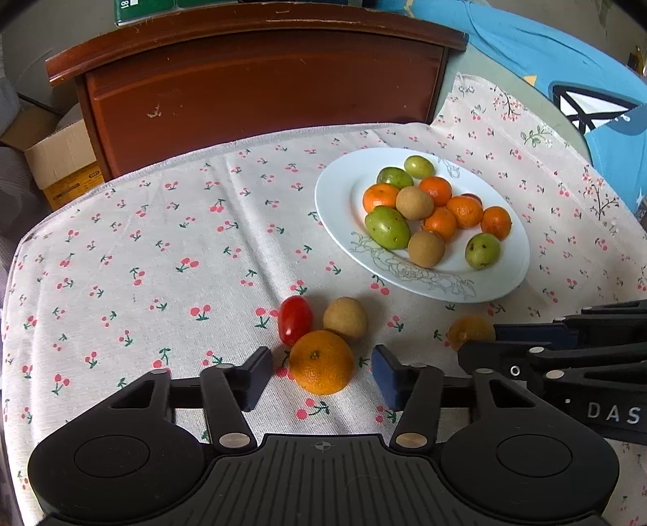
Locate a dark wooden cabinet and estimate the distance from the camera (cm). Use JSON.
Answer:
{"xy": [259, 81], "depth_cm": 25.7}

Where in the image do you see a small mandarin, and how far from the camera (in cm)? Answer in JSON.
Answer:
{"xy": [321, 361], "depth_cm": 14.5}

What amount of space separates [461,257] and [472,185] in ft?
0.388

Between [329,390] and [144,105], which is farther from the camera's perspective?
[144,105]

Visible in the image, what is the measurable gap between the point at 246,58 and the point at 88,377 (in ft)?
0.984

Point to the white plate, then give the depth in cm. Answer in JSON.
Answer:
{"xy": [335, 194], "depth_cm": 25.2}

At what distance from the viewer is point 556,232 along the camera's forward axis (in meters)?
0.283

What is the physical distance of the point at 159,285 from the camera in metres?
0.193

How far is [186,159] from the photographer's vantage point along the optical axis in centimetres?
28.0

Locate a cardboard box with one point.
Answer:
(56,161)

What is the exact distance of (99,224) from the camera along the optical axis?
22.6 cm

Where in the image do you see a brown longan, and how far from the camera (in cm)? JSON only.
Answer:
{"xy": [345, 318], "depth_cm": 16.7}

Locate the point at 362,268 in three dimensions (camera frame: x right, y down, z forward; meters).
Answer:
(0.027, -0.008, 0.219)

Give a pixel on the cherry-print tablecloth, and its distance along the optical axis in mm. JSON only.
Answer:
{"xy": [161, 242], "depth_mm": 219}

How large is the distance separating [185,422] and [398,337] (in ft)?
0.452

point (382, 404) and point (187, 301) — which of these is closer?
point (382, 404)

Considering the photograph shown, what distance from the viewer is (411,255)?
0.207 m

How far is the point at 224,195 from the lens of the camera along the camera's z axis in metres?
0.257

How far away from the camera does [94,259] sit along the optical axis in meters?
0.201

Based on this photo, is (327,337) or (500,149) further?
(500,149)

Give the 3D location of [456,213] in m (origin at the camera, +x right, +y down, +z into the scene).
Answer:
(0.114, -0.057, 0.239)

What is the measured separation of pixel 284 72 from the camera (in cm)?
26.0

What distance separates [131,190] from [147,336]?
176 millimetres
